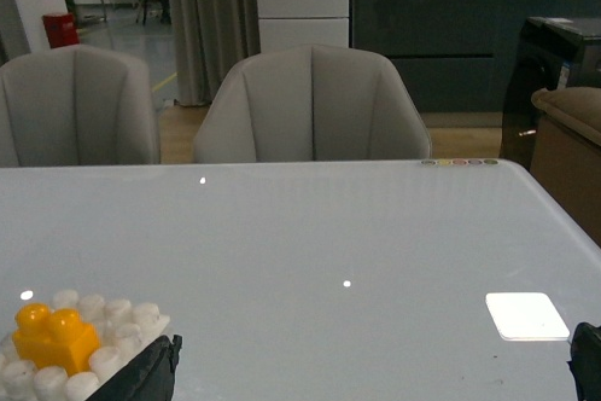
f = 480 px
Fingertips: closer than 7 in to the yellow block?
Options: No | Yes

No

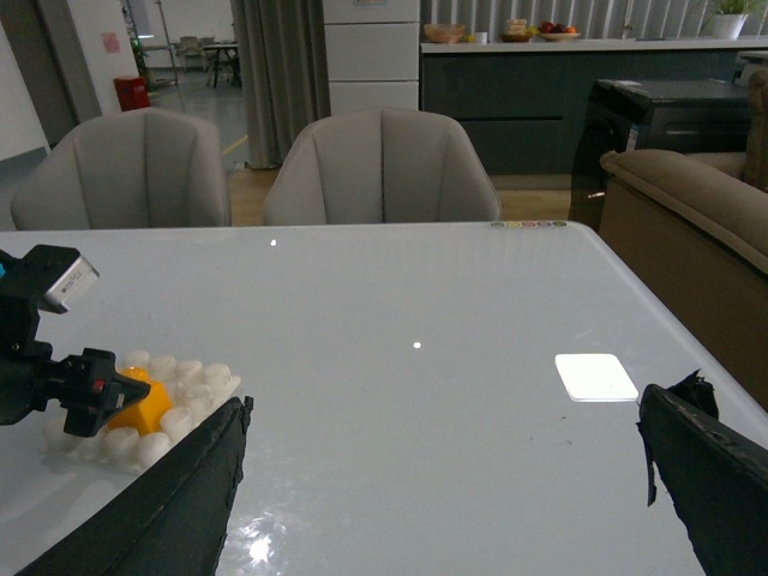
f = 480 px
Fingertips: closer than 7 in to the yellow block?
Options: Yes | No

No

